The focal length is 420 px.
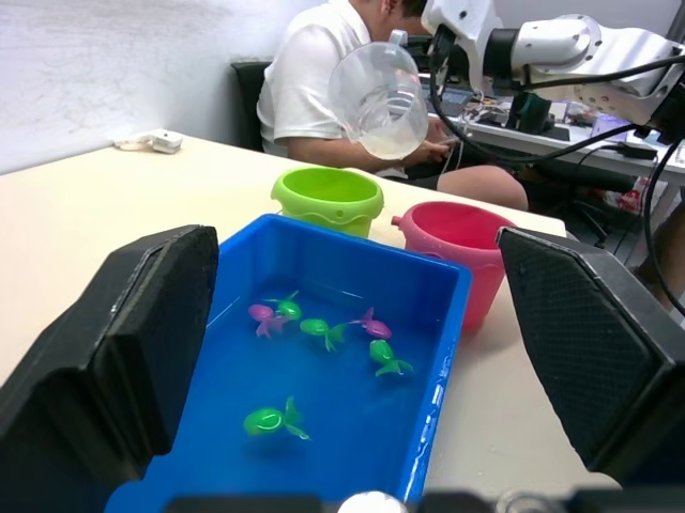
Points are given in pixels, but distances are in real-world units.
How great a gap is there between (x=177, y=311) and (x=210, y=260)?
2.5 cm

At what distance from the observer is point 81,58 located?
2.226 ft

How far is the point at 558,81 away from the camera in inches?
13.35

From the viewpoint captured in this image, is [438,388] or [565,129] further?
[565,129]

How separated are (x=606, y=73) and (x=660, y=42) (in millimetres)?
40

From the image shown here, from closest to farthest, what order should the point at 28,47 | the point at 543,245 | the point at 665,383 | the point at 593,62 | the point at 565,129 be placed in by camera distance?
the point at 665,383 < the point at 543,245 < the point at 593,62 < the point at 28,47 < the point at 565,129

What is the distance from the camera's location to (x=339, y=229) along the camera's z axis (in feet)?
1.251

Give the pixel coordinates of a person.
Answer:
[320,76]

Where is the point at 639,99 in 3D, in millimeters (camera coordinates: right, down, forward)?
(231, -121, 321)

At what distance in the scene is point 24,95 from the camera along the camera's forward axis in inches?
24.24

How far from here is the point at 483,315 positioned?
380 mm

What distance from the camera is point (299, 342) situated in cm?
32.7

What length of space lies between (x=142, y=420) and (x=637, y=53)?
395 millimetres

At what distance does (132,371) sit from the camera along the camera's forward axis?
0.061 m

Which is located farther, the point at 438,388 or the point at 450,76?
the point at 450,76

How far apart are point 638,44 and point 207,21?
857 millimetres

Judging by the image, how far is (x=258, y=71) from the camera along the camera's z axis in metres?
1.025

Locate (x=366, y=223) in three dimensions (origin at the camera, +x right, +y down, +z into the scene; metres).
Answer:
(0.024, -0.031, 0.404)
